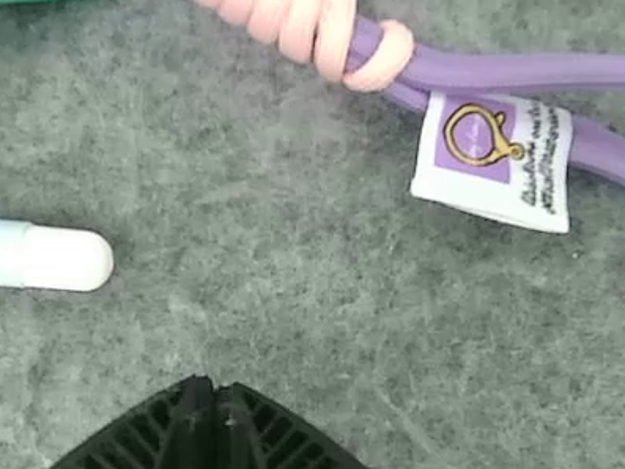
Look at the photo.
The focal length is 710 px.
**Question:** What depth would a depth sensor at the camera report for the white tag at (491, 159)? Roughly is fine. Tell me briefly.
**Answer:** Maybe 133 mm.

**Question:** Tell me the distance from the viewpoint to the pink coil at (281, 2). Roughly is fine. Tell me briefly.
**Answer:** Looks like 125 mm.

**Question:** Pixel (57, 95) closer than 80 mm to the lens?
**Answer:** No

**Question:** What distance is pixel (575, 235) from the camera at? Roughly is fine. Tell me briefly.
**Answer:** Close to 144 mm.

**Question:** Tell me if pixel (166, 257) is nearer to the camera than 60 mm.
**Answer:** No

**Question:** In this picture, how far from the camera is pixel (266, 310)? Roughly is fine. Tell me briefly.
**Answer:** 136 mm, roughly.

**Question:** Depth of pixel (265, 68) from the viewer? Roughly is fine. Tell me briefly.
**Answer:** About 143 mm.

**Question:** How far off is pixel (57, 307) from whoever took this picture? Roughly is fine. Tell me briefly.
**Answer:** The depth is 132 mm.

